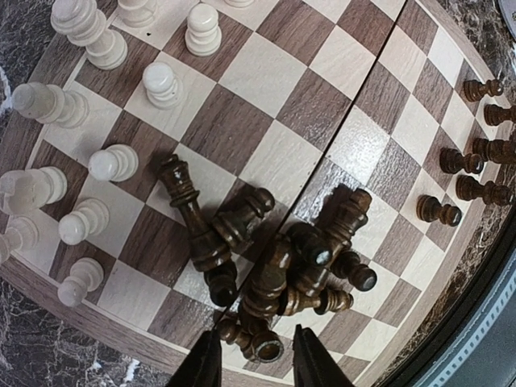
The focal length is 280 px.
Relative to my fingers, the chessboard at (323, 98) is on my right.
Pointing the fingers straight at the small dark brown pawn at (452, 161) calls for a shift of 11.6 centimeters to the right and 5.1 centimeters up.
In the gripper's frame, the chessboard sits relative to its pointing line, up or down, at 7.9 centimeters up.
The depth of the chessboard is 12.2 centimeters.
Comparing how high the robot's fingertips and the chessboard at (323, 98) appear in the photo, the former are lower.
